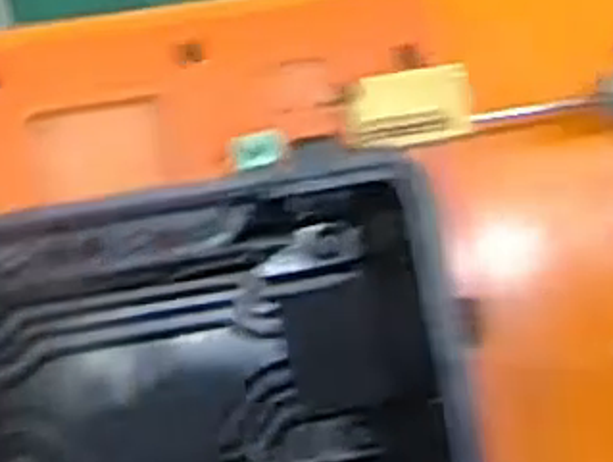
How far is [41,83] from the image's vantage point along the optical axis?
323 millimetres

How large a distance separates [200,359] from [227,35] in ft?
0.36

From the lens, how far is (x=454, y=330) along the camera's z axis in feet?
1.05

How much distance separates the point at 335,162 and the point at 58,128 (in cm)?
7.6

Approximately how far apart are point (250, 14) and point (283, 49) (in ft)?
0.04

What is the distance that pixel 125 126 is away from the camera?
0.33 meters

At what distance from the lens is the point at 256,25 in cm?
33.2

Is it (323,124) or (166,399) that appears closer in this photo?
(323,124)

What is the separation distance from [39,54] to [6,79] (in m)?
0.01

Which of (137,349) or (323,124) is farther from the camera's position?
(137,349)

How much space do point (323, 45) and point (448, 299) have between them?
0.259ft

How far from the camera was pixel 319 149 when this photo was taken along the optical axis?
326mm

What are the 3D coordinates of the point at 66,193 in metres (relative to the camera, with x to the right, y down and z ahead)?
(-0.066, -0.010, 0.326)

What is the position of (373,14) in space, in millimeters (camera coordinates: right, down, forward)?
(19, -60, 334)

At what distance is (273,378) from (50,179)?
0.355ft

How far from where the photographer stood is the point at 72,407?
376 millimetres

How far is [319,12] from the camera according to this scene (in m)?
0.33

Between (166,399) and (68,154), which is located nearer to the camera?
(68,154)

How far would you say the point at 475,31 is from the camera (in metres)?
0.34

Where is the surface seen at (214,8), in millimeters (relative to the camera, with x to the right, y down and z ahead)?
(-25, -61, 330)

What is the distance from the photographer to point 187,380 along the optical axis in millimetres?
382
